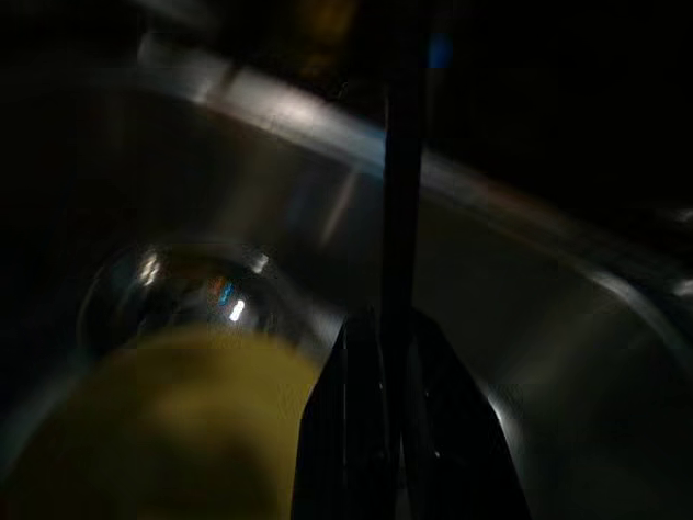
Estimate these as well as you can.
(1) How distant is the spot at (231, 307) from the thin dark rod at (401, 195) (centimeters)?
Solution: 36.1 cm
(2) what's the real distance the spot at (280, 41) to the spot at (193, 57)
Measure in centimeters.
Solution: 8.5 cm
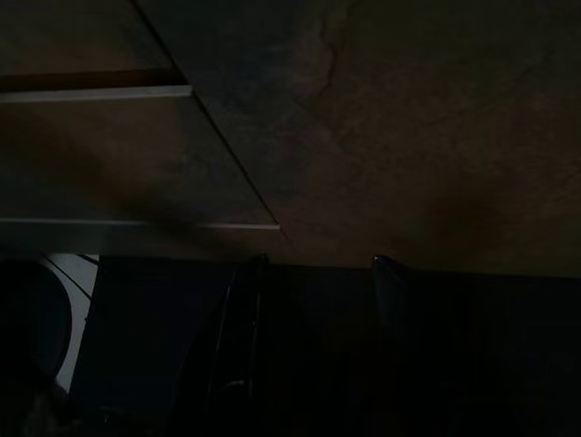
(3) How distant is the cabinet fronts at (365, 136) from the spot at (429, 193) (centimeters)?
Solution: 10.4 cm
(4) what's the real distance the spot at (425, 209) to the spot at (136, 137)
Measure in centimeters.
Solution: 23.9 cm
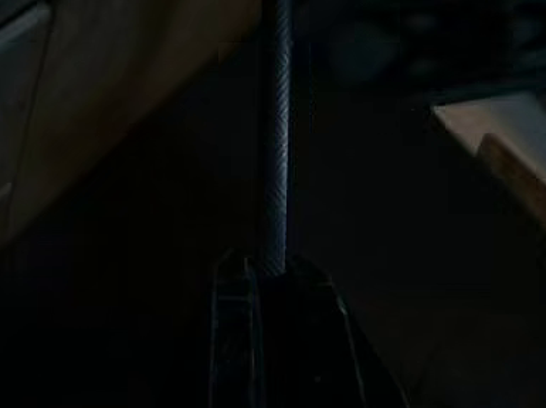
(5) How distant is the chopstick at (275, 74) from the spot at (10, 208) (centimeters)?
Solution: 50.9 cm
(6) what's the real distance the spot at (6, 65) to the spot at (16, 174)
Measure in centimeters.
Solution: 20.8 cm
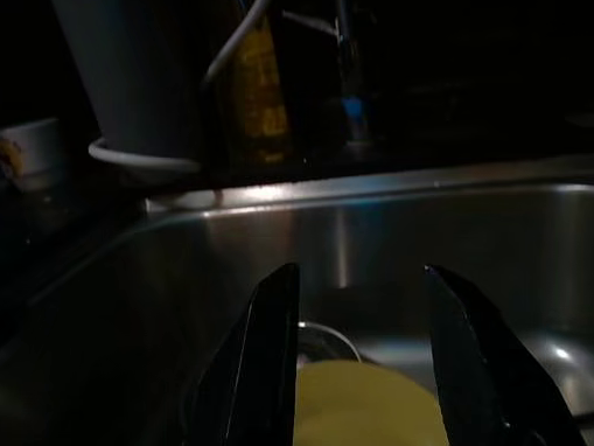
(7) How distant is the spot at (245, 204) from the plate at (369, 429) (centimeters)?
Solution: 25.7 cm
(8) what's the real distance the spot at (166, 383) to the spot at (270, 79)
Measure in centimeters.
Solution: 34.8 cm
